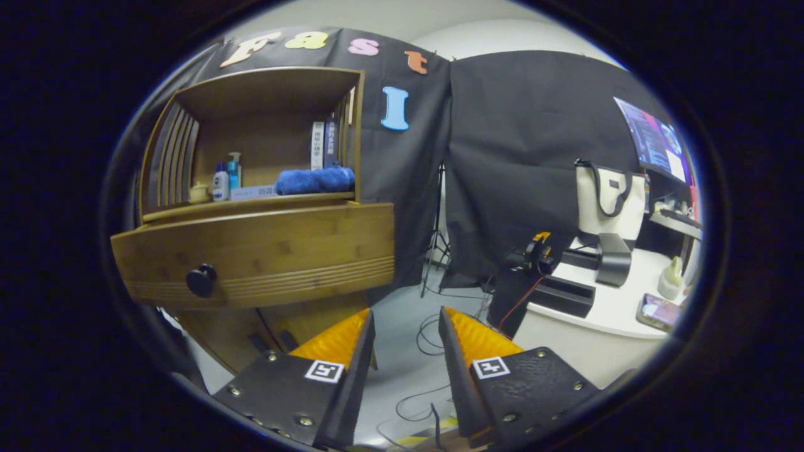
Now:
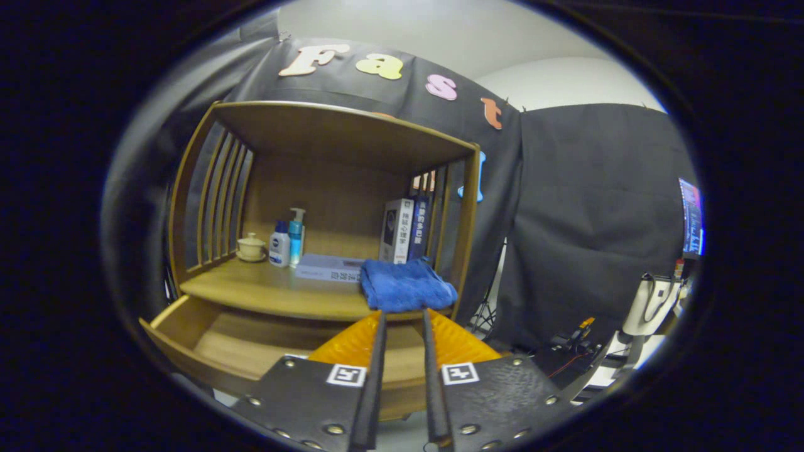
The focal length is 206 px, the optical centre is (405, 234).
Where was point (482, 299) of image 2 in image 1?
[432, 227]
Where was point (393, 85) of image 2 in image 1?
[317, 52]
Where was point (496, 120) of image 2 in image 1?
[421, 67]
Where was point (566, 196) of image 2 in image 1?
[495, 120]
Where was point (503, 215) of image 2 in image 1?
[434, 141]
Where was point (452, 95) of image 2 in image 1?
[374, 52]
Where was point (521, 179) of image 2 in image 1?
[451, 113]
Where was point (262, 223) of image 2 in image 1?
[207, 174]
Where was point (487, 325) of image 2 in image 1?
[447, 259]
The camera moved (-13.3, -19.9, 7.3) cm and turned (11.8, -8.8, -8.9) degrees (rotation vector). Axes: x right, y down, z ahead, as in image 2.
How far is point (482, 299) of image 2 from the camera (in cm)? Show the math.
Same point in image 1: (432, 227)
Lens distortion: too large to triangulate
Estimated depth: about 119.5 cm
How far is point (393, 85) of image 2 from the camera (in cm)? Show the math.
Same point in image 1: (317, 52)
Lens distortion: too large to triangulate
Estimated depth: about 63.6 cm
